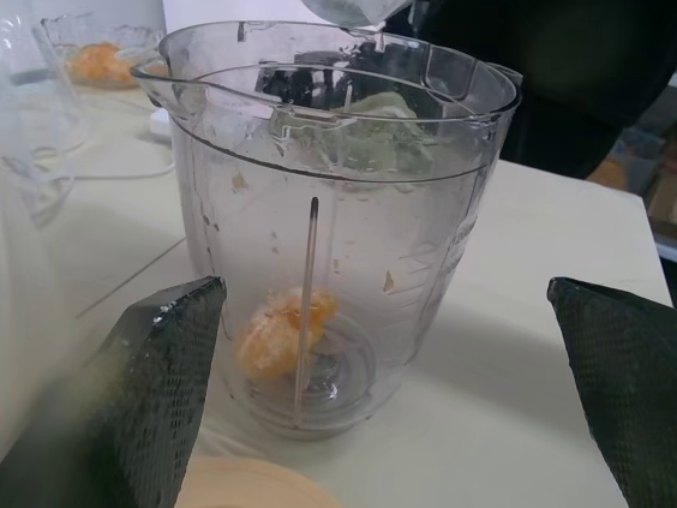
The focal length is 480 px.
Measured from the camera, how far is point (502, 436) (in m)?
0.256

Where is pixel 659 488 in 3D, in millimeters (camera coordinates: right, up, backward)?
(45, -33, -65)

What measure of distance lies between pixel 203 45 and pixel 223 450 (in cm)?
18.7

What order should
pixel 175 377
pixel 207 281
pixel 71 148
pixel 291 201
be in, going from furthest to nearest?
pixel 71 148, pixel 291 201, pixel 207 281, pixel 175 377

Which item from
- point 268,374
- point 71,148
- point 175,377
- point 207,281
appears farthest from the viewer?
point 71,148

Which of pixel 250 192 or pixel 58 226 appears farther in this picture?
pixel 58 226

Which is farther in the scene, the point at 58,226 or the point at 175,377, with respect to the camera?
the point at 58,226

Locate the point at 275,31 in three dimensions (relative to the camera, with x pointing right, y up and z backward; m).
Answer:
(-0.029, 0.101, -0.214)

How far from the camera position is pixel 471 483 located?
23.1 cm

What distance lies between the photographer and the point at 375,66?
0.230m

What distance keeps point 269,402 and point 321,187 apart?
0.131m

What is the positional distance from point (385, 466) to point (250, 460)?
0.071 meters

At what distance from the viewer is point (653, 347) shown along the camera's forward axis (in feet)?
0.217

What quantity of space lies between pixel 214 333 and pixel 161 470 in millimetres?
31

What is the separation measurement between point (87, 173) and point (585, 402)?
460mm

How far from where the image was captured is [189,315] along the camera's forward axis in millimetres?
78

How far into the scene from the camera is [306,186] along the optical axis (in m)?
0.139

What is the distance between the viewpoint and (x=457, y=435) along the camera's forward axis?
0.254 metres

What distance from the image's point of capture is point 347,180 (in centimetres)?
13.9

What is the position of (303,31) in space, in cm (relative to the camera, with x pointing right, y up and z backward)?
(-1.7, 10.4, -21.9)

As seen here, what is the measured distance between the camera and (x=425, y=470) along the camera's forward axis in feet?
0.772

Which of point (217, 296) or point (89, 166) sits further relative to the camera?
point (89, 166)
